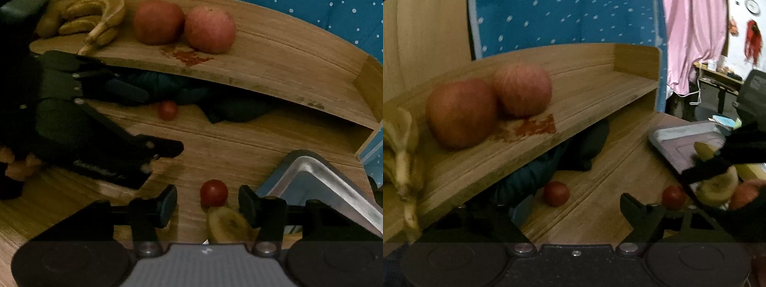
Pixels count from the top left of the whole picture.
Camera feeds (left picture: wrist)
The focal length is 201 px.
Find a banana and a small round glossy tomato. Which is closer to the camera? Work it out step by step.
Banana: pixel (228, 223), depth ≈ 12.7 cm
Small round glossy tomato: pixel (214, 193), depth ≈ 16.1 cm
Depths: 12.7 < 16.1
Closer: banana
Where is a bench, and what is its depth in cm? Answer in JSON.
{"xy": [232, 148], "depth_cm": 22.4}
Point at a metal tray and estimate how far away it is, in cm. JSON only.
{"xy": [327, 178], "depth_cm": 20.2}
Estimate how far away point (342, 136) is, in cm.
27.3
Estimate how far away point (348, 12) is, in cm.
20.3
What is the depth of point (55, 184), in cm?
15.5
